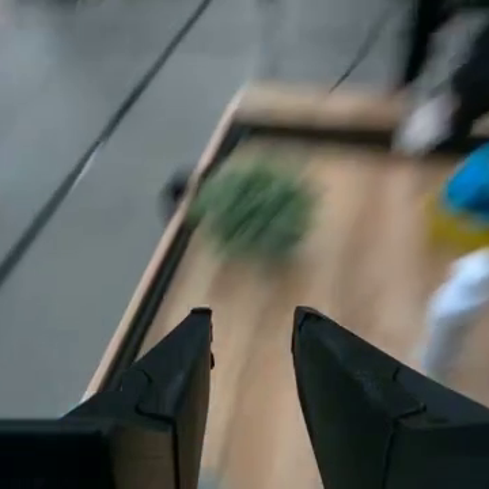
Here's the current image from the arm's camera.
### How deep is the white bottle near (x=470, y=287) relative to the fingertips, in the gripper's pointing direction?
About 22.0 cm.

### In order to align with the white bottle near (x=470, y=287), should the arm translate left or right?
Right.

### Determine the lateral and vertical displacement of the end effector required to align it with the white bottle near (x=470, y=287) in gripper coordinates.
19.4 cm to the right, 9.2 cm down.

